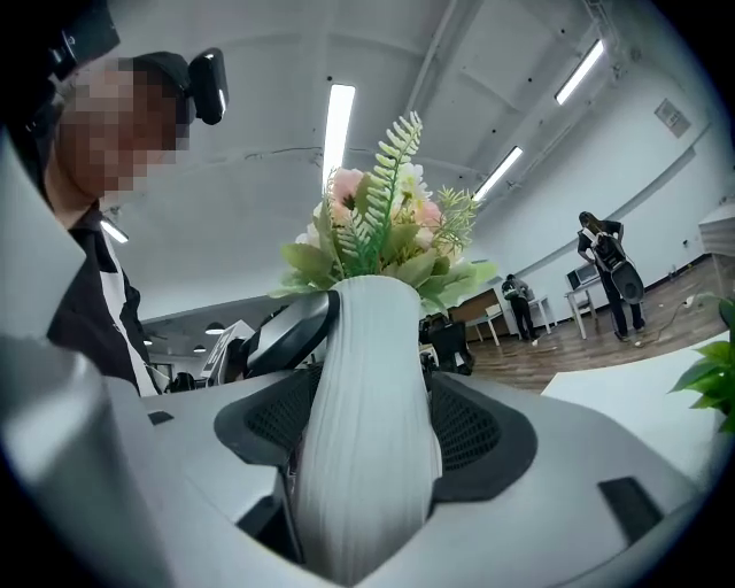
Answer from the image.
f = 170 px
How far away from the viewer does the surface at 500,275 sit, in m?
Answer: 3.872 m.
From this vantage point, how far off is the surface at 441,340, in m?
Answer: 1.901 m.
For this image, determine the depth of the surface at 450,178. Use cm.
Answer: 290.3 cm.
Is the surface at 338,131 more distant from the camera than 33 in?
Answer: Yes.
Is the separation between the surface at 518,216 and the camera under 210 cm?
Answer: No.
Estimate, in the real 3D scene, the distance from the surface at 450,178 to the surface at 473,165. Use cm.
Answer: 52.0 cm.
